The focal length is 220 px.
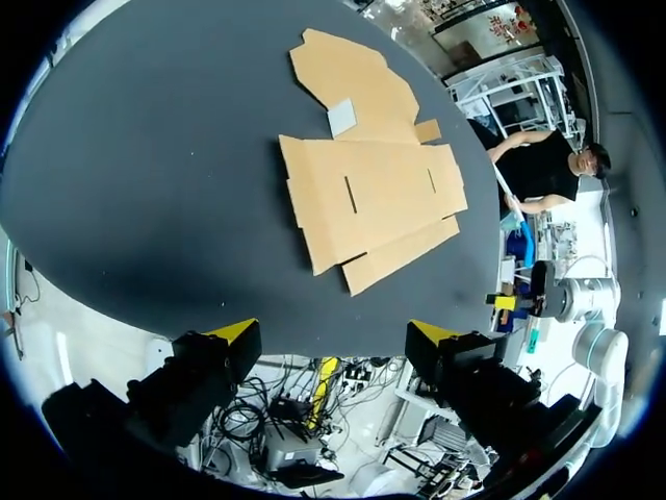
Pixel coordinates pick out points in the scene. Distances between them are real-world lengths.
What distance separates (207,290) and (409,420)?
1.879m

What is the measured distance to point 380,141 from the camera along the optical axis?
0.918 ft

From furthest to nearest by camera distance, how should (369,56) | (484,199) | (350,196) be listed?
(484,199) > (369,56) > (350,196)

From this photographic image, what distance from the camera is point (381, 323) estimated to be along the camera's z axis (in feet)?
0.869

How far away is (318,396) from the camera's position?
38.04 inches

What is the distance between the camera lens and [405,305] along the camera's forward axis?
292mm

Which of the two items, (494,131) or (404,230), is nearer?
(404,230)

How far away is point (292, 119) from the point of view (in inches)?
8.22

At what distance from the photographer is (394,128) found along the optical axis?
0.302m

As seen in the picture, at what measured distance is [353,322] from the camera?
0.240 meters

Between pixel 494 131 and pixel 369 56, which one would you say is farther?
pixel 494 131

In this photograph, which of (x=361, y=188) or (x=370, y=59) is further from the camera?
(x=370, y=59)

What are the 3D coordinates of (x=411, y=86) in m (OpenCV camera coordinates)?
(0.163, -0.335, 0.358)

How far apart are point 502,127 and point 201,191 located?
11.808 feet

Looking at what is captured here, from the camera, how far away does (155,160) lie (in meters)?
0.132

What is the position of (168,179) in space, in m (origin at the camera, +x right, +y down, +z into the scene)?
(-0.141, -0.055, 0.141)

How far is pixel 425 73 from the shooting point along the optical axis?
419 mm

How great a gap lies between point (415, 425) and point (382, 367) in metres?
0.651

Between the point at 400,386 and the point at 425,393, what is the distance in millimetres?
315

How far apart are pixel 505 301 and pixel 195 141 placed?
478 mm

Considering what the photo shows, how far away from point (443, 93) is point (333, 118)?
0.491 m

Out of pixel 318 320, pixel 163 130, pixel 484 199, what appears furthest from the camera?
pixel 484 199

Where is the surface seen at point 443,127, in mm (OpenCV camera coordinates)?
(254, -273, 415)
